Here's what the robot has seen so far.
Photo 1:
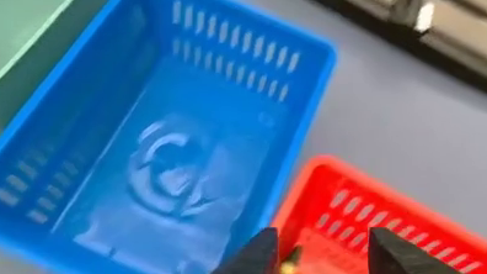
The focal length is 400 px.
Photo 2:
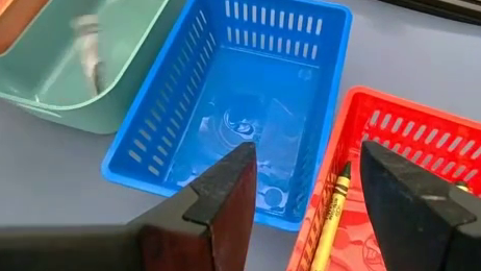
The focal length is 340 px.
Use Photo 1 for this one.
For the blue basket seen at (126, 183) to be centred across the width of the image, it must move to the right.
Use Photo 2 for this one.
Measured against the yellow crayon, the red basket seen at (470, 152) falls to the right in the image.
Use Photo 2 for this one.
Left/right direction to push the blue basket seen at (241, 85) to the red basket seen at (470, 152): right.
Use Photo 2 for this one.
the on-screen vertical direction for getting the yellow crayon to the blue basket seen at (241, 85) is up
